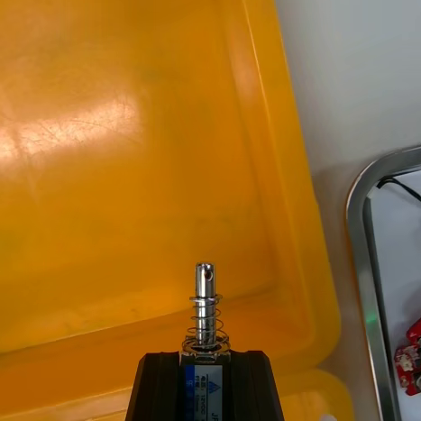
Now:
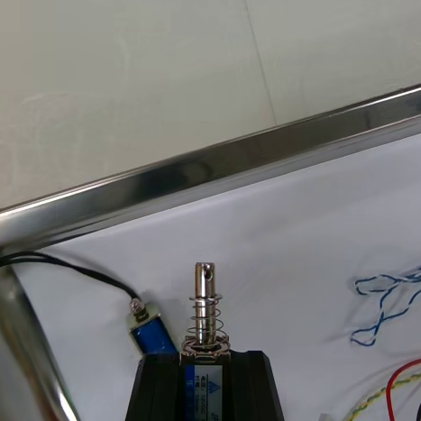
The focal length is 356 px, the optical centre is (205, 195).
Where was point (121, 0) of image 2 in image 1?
out of view
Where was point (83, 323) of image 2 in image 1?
[399, 228]
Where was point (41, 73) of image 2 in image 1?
[400, 72]
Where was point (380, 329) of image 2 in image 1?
out of view
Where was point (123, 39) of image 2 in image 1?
out of view
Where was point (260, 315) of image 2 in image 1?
out of view
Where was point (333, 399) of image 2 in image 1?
out of view
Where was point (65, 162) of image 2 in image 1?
[405, 126]
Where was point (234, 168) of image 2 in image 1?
out of view
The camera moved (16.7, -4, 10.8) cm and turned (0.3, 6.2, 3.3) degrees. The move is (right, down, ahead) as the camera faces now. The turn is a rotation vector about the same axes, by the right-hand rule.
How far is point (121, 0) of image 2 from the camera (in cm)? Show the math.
In image 1: out of view, so can't triangulate
Depth ≈ 14.2 cm
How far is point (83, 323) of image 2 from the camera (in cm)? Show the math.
In image 1: (399, 228)
Lens distortion: small
Corrected for the turn = (399, 228) rotated by (-0.3, -6.2, -3.3) degrees = (353, 219)
Parallax in x = 353 - 83 = 270 px
Pixels from centre = 353 - 205 = 148 px
Depth = (focal length · move right - pixels from centre · move ahead) / parallax = (356 · 16.7 - 148 · 10.8) / 270 = (5945.2 - 1598.4) / 270 = 4346.8 / 270 = 16.1 cm
